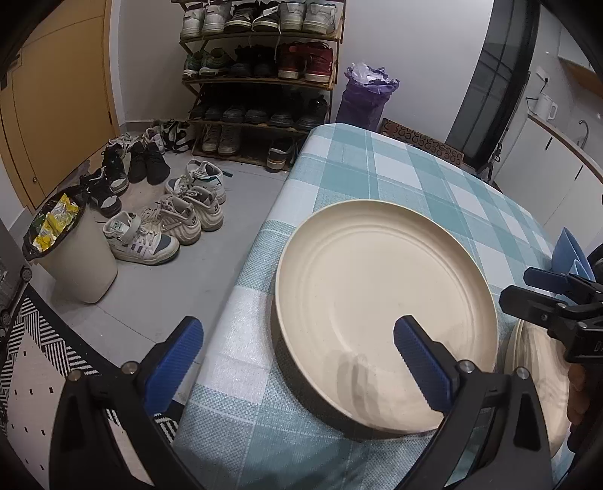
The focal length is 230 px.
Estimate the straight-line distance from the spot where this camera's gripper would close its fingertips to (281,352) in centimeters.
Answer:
3.4

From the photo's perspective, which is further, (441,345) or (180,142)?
(180,142)

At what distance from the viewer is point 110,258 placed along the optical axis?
55.5cm

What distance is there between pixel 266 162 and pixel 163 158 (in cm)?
57.4

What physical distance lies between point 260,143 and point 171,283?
33.02 inches

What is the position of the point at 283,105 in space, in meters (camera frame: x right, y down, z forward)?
(-0.074, -0.649, 0.888)

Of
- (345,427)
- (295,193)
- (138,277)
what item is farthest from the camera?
(138,277)

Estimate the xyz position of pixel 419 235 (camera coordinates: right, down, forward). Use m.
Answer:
(0.120, -0.015, 0.211)

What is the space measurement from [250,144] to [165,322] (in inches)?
37.06

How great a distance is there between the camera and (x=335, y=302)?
0.530 feet

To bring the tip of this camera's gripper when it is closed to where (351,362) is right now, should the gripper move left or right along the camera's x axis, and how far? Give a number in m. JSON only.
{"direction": "right", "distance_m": 0.034}

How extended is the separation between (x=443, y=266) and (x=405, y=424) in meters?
0.155

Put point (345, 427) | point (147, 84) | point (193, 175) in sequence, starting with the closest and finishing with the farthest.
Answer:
1. point (345, 427)
2. point (193, 175)
3. point (147, 84)

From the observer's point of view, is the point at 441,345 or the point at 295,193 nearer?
the point at 441,345

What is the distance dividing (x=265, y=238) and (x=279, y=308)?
0.082m

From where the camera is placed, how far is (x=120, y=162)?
82.9cm

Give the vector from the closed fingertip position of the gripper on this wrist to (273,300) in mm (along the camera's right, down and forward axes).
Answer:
(-19, 1, 30)

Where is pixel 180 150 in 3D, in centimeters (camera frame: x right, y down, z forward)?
(-64.2, -53.7, 104.1)

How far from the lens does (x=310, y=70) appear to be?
669mm

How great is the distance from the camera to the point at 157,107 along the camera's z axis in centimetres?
111.5

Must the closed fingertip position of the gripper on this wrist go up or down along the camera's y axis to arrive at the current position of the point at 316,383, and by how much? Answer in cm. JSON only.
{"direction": "down", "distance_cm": 4.0}

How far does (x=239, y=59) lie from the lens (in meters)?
0.696

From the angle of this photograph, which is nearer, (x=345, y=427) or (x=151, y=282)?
(x=345, y=427)

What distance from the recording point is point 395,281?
0.599 ft

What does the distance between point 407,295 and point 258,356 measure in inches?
5.00

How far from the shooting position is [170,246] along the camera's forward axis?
64.2cm

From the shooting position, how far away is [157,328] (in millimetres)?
530
